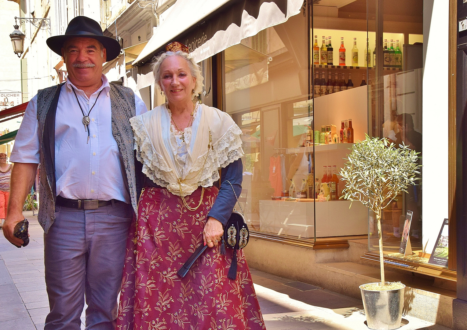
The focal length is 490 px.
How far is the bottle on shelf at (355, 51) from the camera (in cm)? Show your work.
Edges: (354, 37), (354, 66)
Physical size: about 40.1 cm
Size in pixels = 66 - 37 = 29 px
Distance = focal length * physical size / size in pixels = 490 * 40.1 / 29 = 677.6 cm
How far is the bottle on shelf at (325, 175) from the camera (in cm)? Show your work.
Edges: (323, 165), (325, 182)
Physical size: about 22.0 cm
Size in pixels = sqrt((325 - 323)^2 + (182 - 165)^2) = 17 px
Distance = focal length * physical size / size in pixels = 490 * 22.0 / 17 = 634.1 cm
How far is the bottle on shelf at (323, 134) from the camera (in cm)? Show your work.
Edges: (323, 125), (322, 143)
Physical size: about 24.1 cm
Size in pixels = sqrt((323 - 322)^2 + (143 - 125)^2) = 18 px
Distance = focal length * physical size / size in pixels = 490 * 24.1 / 18 = 656.1 cm
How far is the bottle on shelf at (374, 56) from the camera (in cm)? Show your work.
Edges: (374, 47), (374, 66)
Physical size: about 20.9 cm
Size in pixels = 66 - 47 = 19 px
Distance = focal length * physical size / size in pixels = 490 * 20.9 / 19 = 539.0 cm
